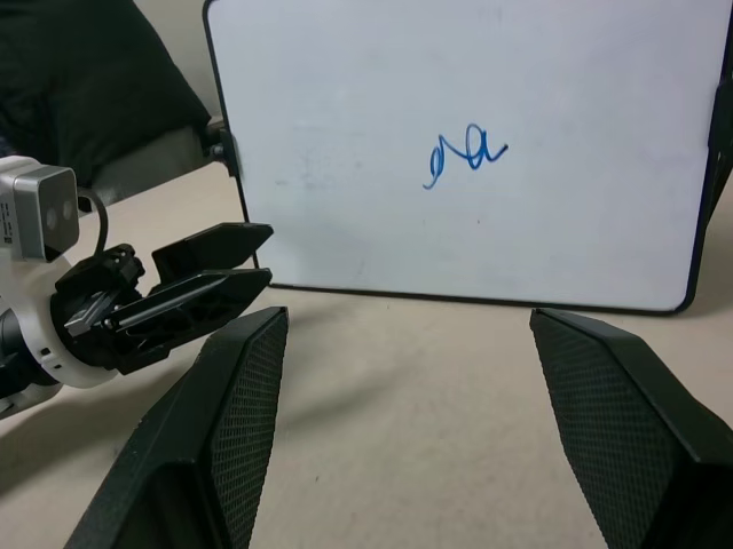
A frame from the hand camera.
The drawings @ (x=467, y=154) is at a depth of 26 cm.
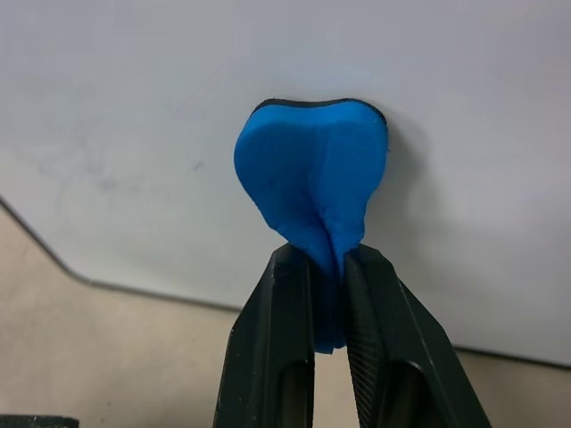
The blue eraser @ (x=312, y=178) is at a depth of 8 cm.
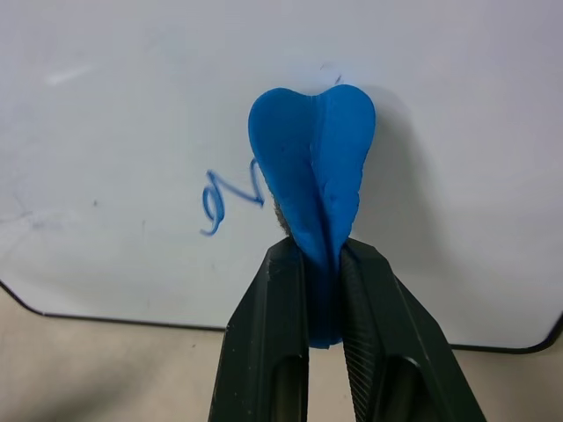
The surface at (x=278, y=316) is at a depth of 6 cm.
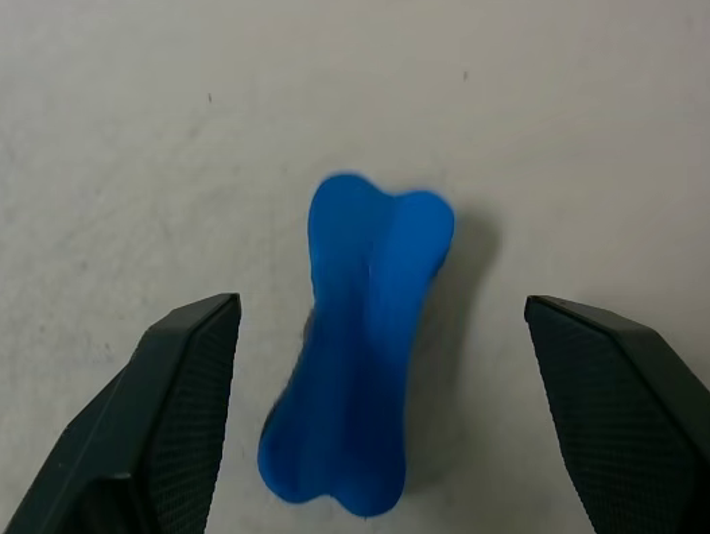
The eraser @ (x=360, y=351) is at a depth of 11 cm.
